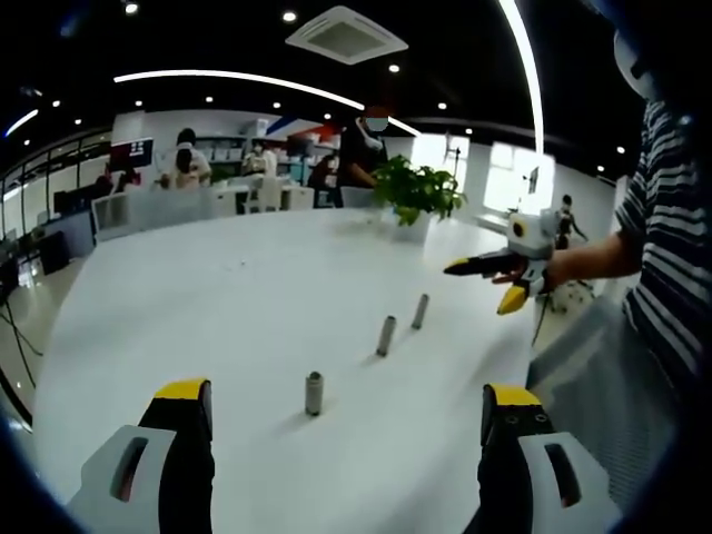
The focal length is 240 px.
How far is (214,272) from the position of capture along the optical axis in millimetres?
462

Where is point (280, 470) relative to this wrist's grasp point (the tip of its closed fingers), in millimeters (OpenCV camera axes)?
(-64, 104, 26)

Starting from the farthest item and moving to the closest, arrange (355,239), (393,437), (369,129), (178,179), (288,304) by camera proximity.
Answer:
(178,179) → (369,129) → (355,239) → (288,304) → (393,437)

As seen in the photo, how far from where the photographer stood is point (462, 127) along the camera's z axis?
4.176m

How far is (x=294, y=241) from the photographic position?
0.719 m

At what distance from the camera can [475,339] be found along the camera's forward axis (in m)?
0.343

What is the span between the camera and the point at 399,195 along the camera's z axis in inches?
33.39

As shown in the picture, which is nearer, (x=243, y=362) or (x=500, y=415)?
(x=500, y=415)

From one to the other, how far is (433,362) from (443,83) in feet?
14.824

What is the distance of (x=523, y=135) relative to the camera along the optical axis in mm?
3113

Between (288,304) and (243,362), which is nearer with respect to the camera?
(243,362)

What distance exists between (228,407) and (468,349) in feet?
1.090

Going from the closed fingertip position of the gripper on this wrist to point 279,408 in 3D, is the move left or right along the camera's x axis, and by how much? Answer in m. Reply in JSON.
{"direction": "left", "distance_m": 0.077}

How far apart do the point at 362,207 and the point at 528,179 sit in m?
2.778

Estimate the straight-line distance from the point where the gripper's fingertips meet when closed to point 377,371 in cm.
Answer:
16.9

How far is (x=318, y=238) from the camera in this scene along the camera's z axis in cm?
78.0

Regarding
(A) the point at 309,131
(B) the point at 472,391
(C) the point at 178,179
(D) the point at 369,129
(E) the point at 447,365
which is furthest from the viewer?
(A) the point at 309,131

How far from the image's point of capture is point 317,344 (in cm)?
30.6

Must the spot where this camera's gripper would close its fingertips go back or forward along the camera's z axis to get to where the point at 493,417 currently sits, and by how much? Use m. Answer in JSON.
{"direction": "back", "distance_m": 0.046}

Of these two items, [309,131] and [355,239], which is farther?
[309,131]

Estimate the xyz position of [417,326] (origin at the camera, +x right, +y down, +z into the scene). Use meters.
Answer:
(0.104, 0.081, 0.364)

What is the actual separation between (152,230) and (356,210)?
118.1 cm

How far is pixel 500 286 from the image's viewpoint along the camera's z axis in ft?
1.898

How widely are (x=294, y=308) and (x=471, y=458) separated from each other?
331 mm

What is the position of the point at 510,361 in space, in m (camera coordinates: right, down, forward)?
(0.247, 0.133, 0.294)

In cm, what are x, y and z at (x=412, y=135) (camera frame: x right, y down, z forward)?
(149.1, -353.8, 504.0)

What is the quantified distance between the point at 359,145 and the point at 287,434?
1606 millimetres
